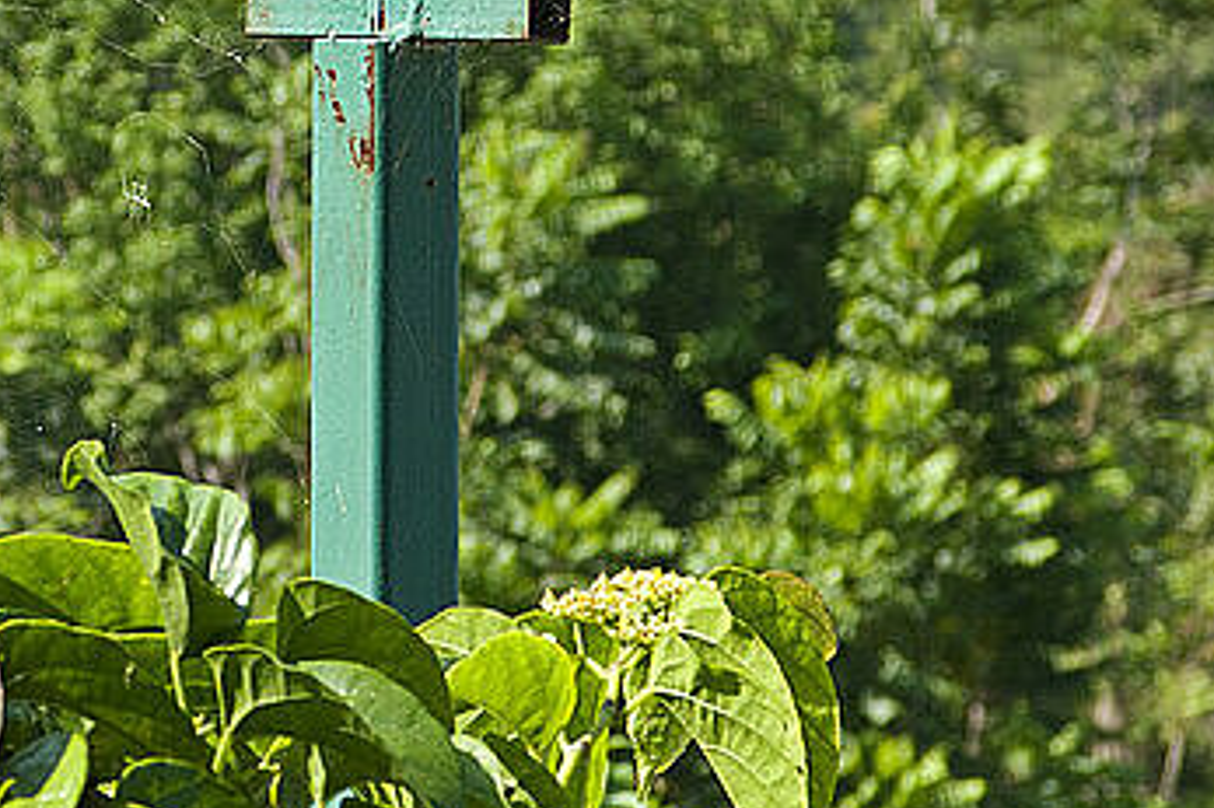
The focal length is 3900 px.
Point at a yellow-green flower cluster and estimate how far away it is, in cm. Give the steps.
Position in the image: (631, 603)
Edges: (544, 606), (715, 596)
Size in the image = sqrt((715 - 544)^2 + (606 - 596)^2) = 171 px
True size: about 9.2 cm
Depth = focal length * true size / size in the image = 3900 * 9.2 / 171 = 209.8 cm
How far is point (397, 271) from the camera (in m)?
2.27
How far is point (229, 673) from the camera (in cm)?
192.6
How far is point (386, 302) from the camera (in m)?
2.26
